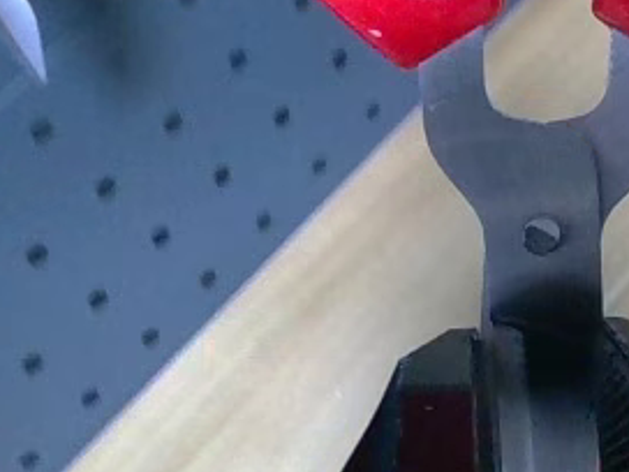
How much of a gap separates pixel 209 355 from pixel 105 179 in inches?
2.64

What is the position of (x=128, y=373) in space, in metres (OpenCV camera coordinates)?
(-0.055, 0.042, 0.282)

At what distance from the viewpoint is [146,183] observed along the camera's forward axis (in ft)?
0.835

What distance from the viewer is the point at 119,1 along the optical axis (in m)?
0.224

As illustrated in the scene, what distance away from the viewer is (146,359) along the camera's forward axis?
284 millimetres

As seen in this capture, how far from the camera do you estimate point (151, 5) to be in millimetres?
229

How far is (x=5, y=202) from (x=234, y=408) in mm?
85

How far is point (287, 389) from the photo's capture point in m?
0.264

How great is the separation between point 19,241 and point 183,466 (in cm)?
7.8

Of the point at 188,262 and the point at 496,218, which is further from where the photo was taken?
the point at 188,262

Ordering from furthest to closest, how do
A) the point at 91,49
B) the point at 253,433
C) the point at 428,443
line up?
the point at 253,433, the point at 91,49, the point at 428,443

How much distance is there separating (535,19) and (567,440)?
0.740 ft

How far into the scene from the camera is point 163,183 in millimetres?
257

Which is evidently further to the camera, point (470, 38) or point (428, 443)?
point (470, 38)

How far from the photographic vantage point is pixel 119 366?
0.915ft

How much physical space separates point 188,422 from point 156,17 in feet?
0.380

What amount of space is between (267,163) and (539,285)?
0.599 feet

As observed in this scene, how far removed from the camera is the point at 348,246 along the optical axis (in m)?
0.282

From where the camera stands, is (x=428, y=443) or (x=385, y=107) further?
(x=385, y=107)

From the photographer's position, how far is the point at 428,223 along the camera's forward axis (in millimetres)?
273

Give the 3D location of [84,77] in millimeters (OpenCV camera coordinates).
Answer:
(-54, -37, 229)

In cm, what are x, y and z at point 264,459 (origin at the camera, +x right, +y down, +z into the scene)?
(-1.4, 6.3, 25.5)

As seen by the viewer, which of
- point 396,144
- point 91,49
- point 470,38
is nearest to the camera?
point 470,38
